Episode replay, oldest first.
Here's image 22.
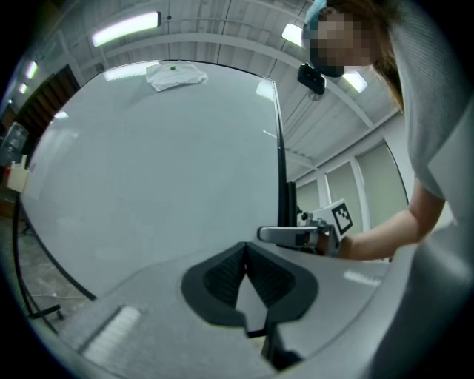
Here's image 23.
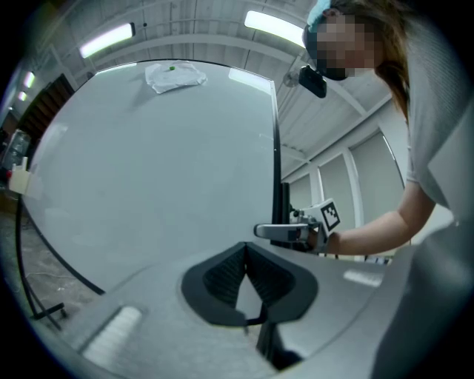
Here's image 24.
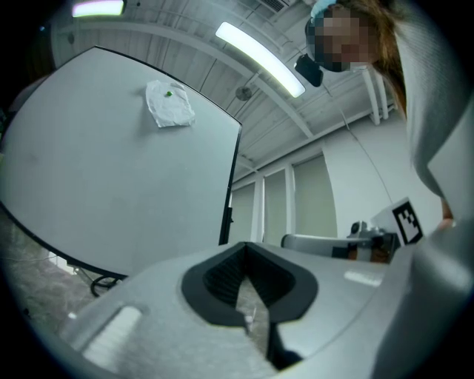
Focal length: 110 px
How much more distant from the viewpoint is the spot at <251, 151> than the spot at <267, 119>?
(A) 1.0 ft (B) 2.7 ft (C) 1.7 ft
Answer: (B)
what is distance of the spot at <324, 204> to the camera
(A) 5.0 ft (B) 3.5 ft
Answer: (A)
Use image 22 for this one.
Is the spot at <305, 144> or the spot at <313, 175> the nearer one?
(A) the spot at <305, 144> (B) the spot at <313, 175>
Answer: (A)
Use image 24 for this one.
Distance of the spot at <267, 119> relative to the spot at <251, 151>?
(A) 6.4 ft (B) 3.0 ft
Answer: (B)
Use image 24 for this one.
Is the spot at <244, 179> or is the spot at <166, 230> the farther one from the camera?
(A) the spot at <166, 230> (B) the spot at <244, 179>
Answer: (B)
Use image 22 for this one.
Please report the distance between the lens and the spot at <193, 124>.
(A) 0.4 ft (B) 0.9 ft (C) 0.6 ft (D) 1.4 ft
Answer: (C)
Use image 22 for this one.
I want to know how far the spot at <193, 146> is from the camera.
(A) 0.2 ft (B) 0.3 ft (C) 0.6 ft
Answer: (C)
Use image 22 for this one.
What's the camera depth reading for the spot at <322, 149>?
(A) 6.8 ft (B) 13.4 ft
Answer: (A)
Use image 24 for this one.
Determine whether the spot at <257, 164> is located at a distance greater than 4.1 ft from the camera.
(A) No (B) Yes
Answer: (B)
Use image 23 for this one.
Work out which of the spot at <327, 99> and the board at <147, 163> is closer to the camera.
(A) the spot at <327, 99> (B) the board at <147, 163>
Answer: (B)
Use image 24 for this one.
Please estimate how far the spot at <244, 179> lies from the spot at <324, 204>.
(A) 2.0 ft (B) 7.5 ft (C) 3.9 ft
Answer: (B)
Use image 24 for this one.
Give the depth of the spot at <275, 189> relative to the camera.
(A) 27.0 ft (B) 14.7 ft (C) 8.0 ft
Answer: (C)
